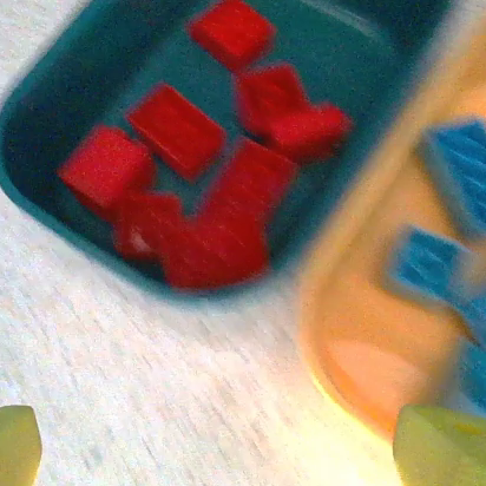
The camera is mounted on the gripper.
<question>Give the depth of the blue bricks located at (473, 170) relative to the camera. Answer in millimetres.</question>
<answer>~244 millimetres</answer>
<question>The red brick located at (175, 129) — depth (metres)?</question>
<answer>~0.262 metres</answer>
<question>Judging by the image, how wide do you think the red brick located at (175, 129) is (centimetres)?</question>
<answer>~3.4 centimetres</answer>
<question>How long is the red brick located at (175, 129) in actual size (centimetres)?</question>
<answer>~5.4 centimetres</answer>
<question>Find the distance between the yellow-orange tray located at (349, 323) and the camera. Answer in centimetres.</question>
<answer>~24.6 centimetres</answer>
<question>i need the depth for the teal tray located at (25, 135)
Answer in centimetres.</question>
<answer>~23.6 centimetres</answer>
